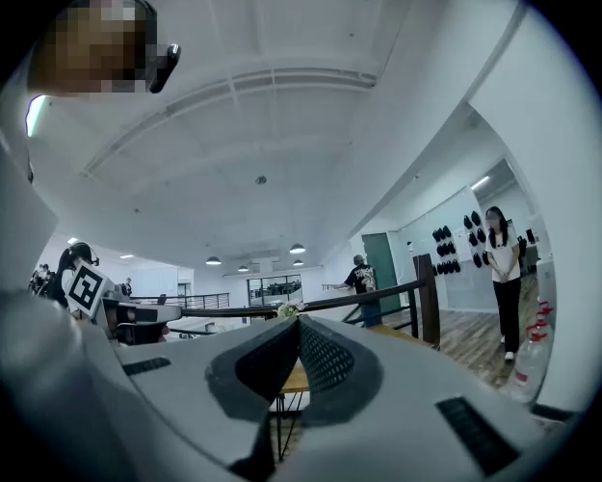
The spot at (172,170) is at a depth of 2.28m.
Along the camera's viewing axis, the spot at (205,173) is 2.60m out.
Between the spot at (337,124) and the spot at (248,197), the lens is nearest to the spot at (337,124).
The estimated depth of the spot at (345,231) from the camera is 3.37m.
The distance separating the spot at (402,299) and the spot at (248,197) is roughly 4.96m.
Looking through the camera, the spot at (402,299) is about 3.39m away.
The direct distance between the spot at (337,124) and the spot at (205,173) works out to 2.74m.
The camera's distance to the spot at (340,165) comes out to 2.89m.
